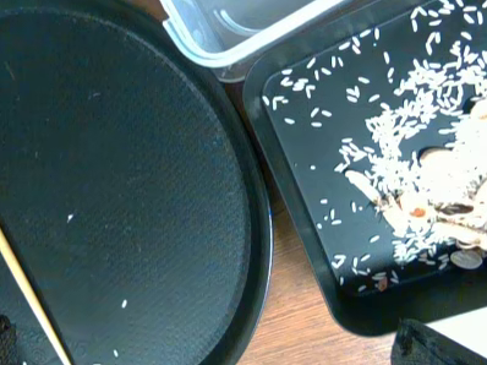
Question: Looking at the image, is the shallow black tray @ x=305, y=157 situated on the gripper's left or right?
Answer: right

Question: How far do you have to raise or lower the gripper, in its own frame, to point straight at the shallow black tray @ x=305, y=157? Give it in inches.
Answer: down 0.8 in

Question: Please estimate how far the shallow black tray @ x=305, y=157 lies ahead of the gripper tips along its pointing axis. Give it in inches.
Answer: 7.3 in

